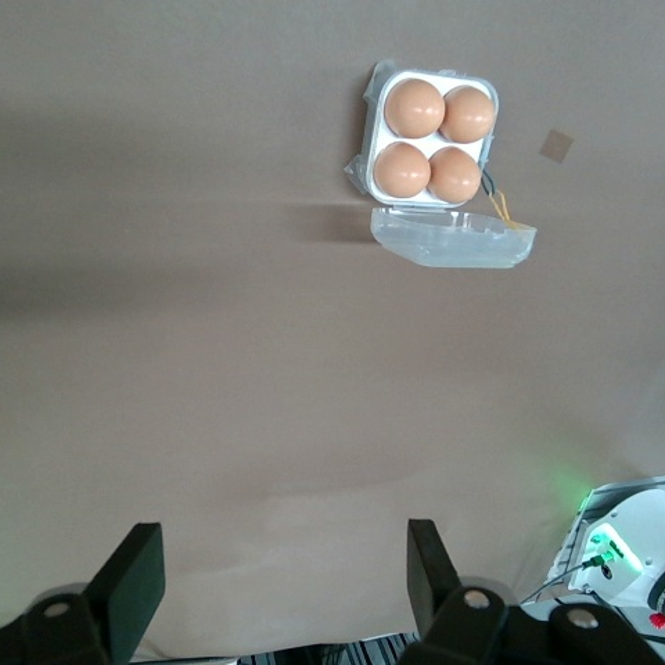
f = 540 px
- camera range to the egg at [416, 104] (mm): 385
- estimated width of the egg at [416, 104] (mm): 43
